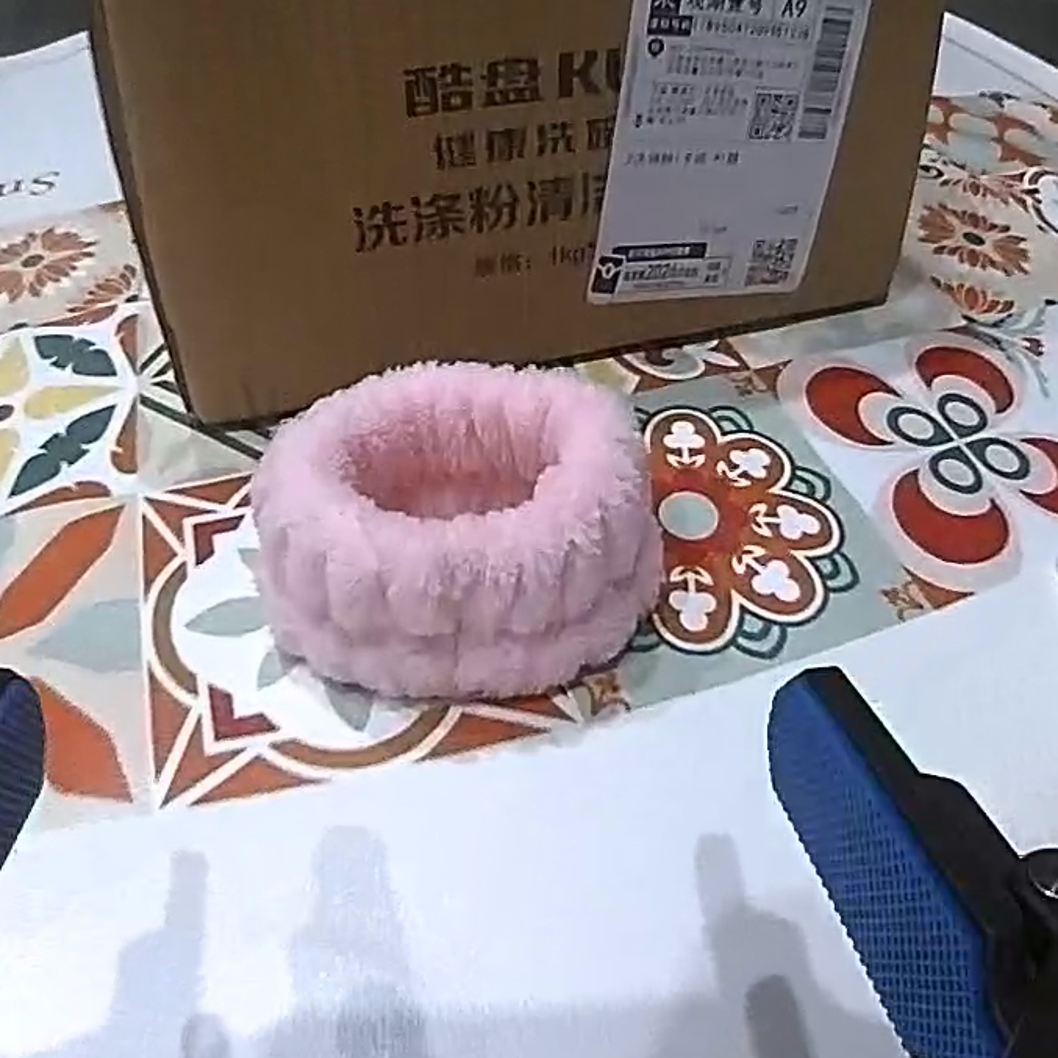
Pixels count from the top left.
Q1. Which object has the smaller footprint in reality, the cardboard box located at (369, 52) or the pink fluffy scrunchie?
A1. The pink fluffy scrunchie

Q2. To get the pink fluffy scrunchie to the cardboard box located at (369, 52), which way does it have to go in the frame: down or up?
A2. Up

Q3. Tell me: right or left, which way does the cardboard box located at (369, 52) have to move to be centred across the width of the photo?
A3. Right

